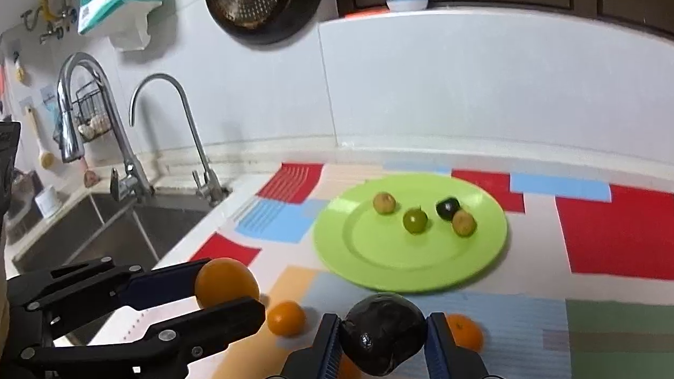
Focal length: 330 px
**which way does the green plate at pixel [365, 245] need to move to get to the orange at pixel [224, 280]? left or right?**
left

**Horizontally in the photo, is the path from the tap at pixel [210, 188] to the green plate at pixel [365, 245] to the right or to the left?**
right

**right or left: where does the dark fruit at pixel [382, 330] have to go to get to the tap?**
left

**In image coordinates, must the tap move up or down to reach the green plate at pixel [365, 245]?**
down

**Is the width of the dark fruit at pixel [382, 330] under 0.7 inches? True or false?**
False

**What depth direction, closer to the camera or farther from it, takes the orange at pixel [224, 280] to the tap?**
farther

